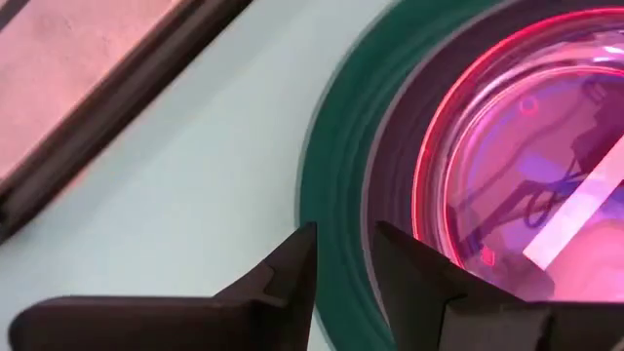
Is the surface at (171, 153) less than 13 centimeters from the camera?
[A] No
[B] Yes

[A]

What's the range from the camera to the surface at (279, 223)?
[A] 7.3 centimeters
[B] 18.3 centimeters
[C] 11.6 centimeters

[B]

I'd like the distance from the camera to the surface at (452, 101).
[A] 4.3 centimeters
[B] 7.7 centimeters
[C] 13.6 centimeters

[C]

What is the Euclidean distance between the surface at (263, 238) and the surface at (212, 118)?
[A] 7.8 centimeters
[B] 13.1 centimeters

[A]

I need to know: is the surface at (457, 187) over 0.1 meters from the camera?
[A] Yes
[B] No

[A]

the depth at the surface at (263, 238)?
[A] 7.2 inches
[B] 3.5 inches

[A]

